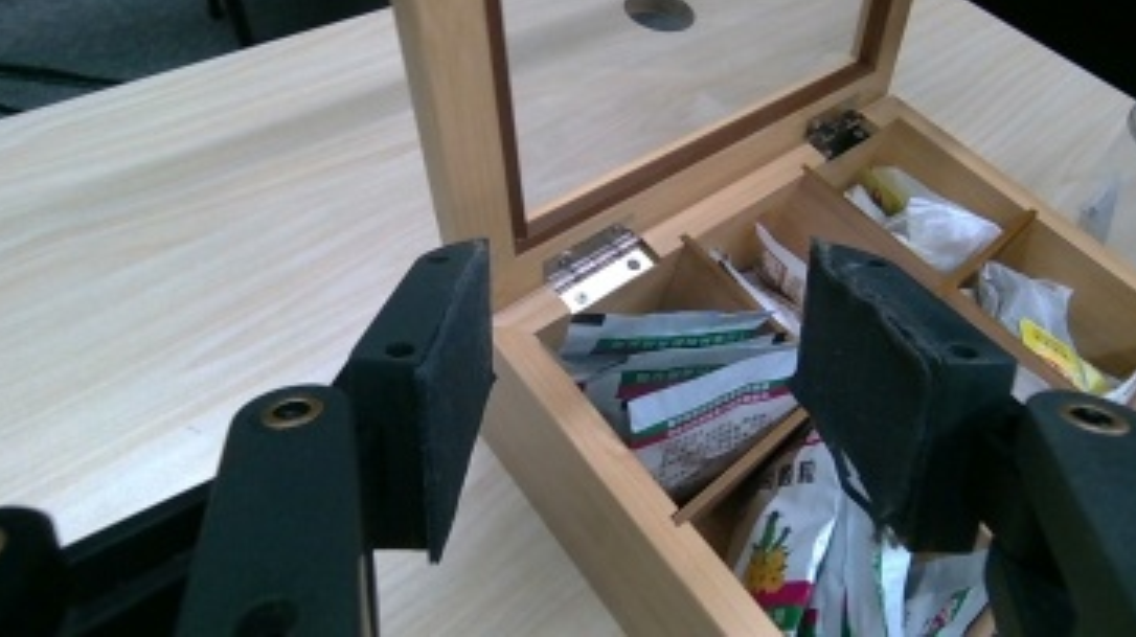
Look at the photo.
In the real world, how wide is the hinge @ (610, 258)? In centimetres, please. Reply in plain English.
Approximately 2 centimeters.
